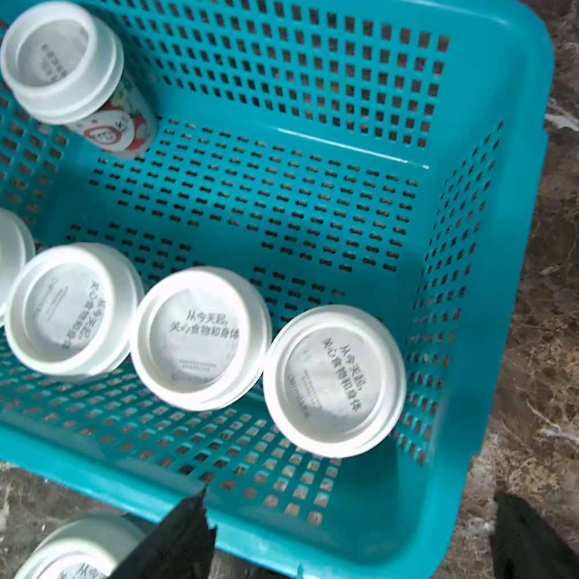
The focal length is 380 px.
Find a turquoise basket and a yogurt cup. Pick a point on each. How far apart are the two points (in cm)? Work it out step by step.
Turquoise basket: at (338, 170), depth ≈ 29.2 cm
Yogurt cup: at (334, 366), depth ≈ 20.0 cm
Difference across the image ≈ 12.3 cm
Depth difference = 29.2 − 20.0 = 9.2 cm
Straight-line distance = √(difference across the image² + depth difference²) = √(12.3² + 9.2²) = 15.4 cm
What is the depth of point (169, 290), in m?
0.202
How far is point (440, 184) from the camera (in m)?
0.274
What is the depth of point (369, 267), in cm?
27.8
